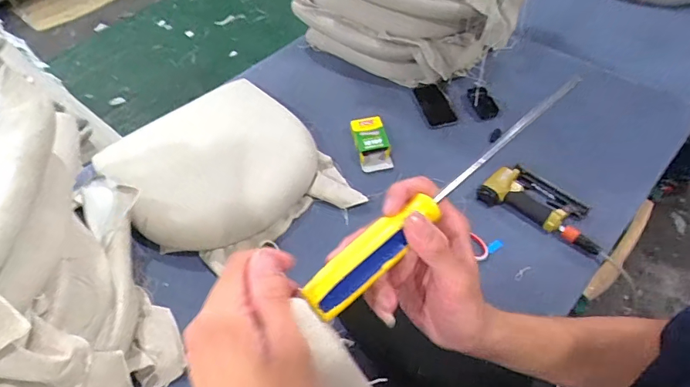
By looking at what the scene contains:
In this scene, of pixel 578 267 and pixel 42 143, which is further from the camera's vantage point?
pixel 578 267

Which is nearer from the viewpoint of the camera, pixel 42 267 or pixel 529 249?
pixel 42 267

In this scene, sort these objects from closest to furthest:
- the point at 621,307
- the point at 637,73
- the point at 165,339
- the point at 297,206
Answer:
the point at 165,339 → the point at 297,206 → the point at 637,73 → the point at 621,307

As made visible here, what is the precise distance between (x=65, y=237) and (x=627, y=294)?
65.16 inches

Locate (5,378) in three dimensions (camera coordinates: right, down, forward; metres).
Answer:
(-0.395, 0.215, 0.515)

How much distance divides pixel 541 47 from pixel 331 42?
1.911 ft

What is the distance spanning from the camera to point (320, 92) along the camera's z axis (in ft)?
4.188

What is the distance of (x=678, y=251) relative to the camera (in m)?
1.602

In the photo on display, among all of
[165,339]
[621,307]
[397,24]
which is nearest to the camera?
[165,339]

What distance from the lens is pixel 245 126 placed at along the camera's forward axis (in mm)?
1068

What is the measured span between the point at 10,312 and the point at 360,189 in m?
0.683

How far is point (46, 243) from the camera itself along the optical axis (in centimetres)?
61.3

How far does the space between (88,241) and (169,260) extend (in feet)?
0.666

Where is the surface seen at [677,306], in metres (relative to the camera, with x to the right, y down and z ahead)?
(1.126, 0.383, 1.501)

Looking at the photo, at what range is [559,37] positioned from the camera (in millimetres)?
1161

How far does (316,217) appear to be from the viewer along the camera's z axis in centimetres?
97.1

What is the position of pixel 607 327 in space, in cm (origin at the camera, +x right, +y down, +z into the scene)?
(24.0, 12.3, 40.5)

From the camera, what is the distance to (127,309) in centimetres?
79.3

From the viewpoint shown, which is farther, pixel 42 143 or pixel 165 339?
pixel 165 339

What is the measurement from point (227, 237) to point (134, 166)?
298mm

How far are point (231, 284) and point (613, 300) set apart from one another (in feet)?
5.311

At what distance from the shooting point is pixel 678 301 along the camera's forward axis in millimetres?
1501

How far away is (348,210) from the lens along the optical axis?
0.971 meters
